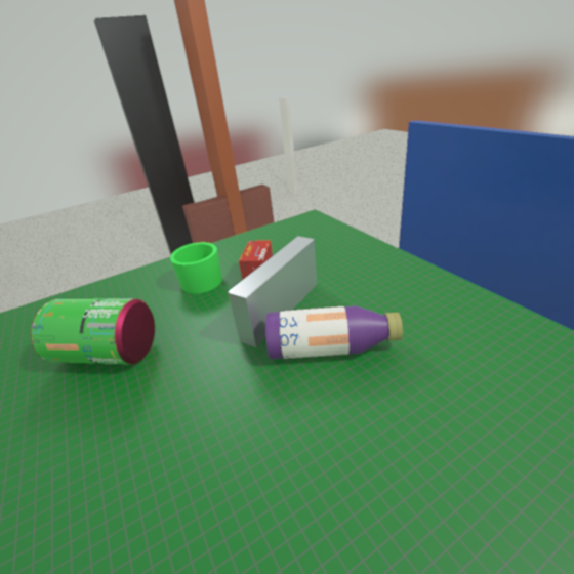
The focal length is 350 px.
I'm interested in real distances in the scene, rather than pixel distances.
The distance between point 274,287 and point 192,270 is 149 millimeters.
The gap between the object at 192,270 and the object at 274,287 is 109 millimeters.
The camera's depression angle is 33°.
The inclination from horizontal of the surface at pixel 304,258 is 90°.
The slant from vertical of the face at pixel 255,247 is 90°.
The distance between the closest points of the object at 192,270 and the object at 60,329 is 89 millimeters.
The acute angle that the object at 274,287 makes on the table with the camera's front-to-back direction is 37°.
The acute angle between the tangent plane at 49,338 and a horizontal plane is 63°.
